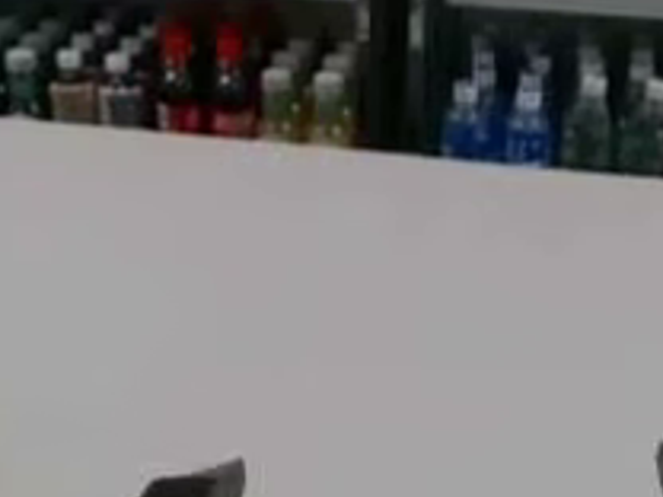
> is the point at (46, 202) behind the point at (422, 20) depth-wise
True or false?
False
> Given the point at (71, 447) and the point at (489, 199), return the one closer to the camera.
The point at (71, 447) is nearer.
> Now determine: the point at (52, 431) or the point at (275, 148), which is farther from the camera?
The point at (275, 148) is the more distant one.
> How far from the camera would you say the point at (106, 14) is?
The depth is 164.2 centimeters.
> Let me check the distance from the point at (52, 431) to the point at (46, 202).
Around 20.5 centimeters, point to point.
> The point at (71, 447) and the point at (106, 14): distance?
Looks like 131.1 centimeters.
